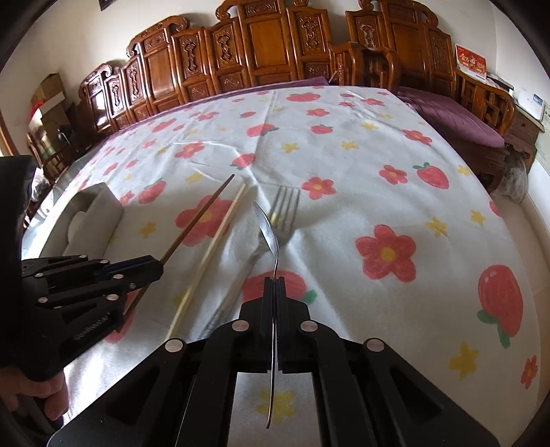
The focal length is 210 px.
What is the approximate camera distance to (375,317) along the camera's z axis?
5.01 inches

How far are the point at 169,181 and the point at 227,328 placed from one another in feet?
0.869

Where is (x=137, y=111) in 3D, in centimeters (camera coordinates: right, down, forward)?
(-97.8, -86.3, 109.9)

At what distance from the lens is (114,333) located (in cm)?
14.3

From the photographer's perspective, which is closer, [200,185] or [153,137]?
[200,185]

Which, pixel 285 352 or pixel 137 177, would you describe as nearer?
pixel 285 352

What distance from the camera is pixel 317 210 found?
196mm

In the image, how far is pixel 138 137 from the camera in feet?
1.576

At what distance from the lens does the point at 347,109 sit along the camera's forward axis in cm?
34.5

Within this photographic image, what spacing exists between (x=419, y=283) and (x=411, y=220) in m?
0.065

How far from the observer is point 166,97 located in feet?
3.423

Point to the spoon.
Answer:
(267, 227)

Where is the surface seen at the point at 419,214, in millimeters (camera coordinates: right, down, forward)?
(144, -17, 173)

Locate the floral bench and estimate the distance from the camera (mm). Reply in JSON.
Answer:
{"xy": [395, 193], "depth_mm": 194}

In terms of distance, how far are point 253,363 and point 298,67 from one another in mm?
1256

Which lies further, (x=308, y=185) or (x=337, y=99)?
(x=337, y=99)

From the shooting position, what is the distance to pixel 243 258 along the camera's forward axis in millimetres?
175

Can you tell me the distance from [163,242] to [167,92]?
135.2cm

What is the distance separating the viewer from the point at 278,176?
23.6 cm
